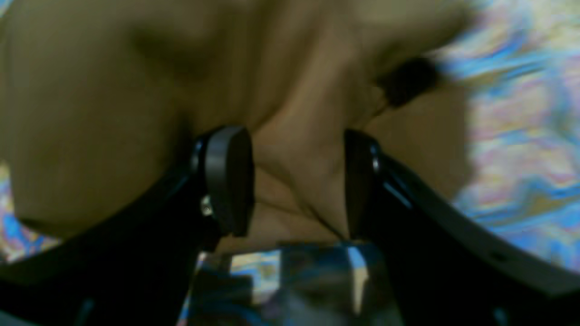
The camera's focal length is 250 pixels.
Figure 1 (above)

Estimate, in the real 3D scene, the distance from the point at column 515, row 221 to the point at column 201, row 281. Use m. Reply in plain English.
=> The distance is about 0.168 m.
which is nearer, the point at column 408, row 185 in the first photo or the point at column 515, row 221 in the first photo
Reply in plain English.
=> It looks like the point at column 408, row 185 in the first photo is nearer.
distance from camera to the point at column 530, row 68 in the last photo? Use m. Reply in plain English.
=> Around 0.144 m.
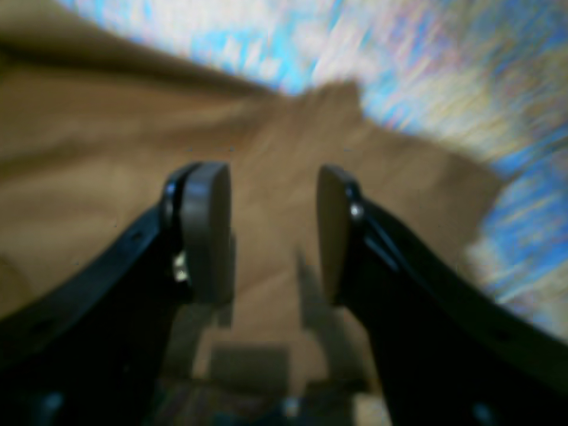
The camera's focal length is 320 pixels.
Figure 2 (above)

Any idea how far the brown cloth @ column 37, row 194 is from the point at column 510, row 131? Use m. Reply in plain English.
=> ~0.378 m
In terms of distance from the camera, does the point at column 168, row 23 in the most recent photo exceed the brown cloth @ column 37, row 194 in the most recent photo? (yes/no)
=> yes
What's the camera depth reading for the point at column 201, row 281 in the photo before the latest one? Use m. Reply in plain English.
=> I'd say 0.131 m.
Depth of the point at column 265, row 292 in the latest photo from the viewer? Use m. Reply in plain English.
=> Its depth is about 0.196 m.
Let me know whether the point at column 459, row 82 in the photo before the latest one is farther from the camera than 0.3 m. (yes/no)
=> no
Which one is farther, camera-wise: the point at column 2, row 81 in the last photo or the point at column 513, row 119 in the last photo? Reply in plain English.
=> The point at column 513, row 119 in the last photo, it's more distant.
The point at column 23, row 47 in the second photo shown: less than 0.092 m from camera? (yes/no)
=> no
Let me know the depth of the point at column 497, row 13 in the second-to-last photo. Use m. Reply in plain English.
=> Close to 0.151 m.
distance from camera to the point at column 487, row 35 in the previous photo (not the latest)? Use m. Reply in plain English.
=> Its depth is about 0.149 m.
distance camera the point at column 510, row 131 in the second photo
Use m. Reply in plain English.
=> 0.308 m from the camera.
